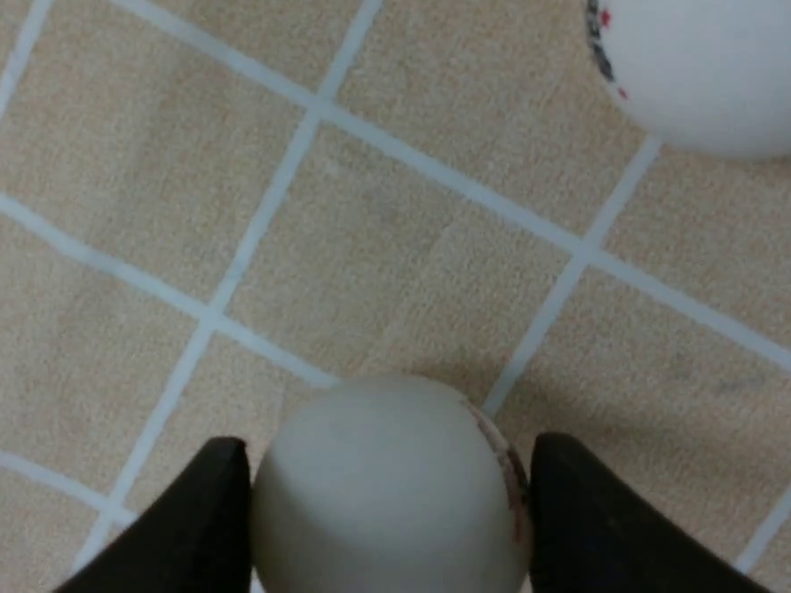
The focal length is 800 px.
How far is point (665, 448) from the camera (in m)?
0.130
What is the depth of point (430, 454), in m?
0.100
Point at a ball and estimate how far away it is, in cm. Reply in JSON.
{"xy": [389, 514], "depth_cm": 9.6}
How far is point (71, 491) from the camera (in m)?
0.142
